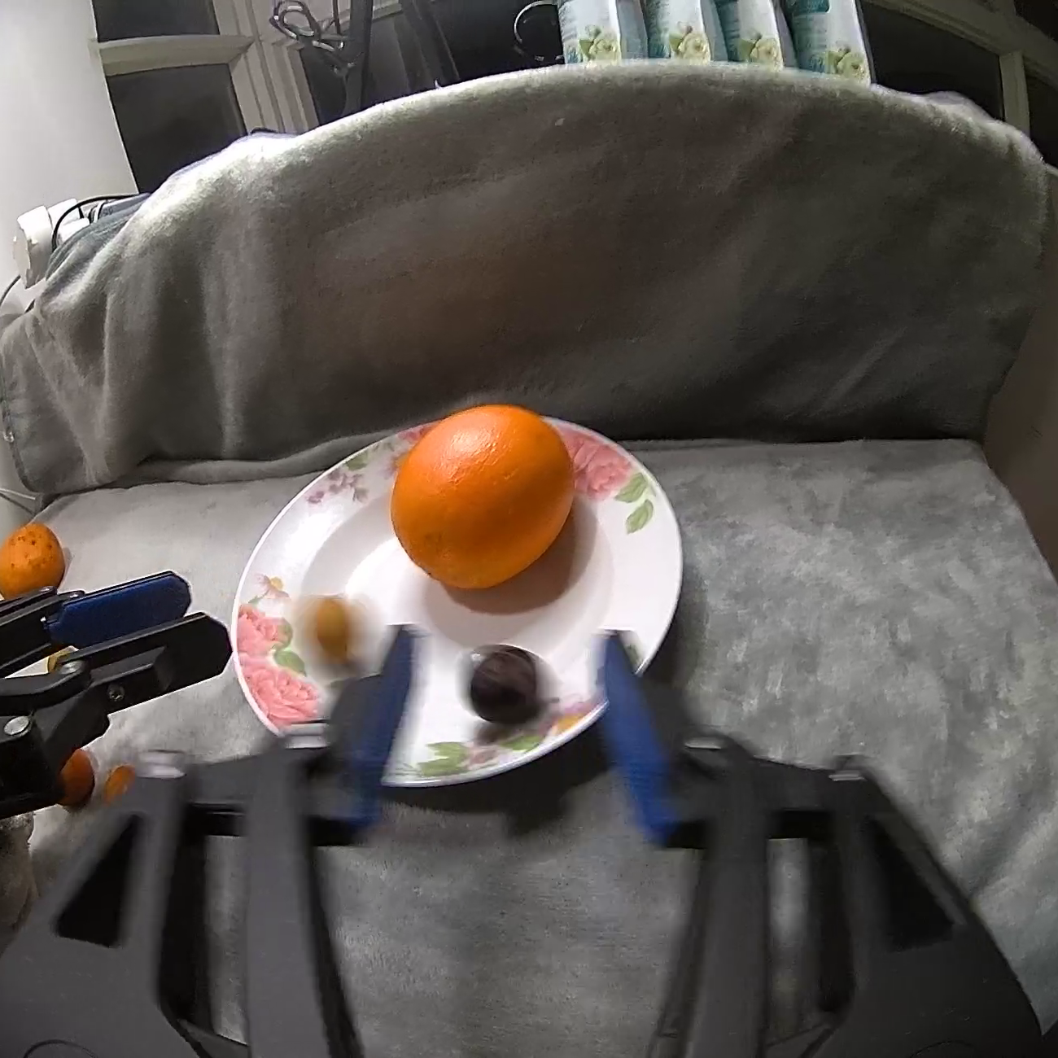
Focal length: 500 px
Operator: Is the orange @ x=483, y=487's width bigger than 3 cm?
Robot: yes
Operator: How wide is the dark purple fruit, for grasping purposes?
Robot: approximately 2.0 cm
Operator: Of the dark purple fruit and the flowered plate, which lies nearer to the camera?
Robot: the dark purple fruit
